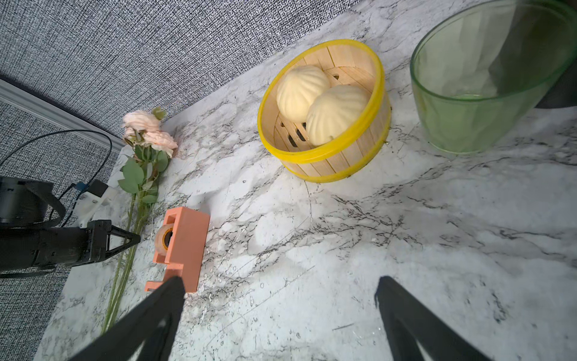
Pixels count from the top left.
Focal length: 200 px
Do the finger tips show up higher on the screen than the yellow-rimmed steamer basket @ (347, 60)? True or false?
False.
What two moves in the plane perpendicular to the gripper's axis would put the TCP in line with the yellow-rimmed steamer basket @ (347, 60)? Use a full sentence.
Aiming the tool tip at the yellow-rimmed steamer basket without moving forward requires 8.7 centimeters right and 9.6 centimeters up.
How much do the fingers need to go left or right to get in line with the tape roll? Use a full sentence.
The side-to-side move that centers the gripper on the tape roll is 18.1 centimeters left.
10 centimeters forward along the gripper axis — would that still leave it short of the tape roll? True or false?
True
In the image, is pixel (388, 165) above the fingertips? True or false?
True.
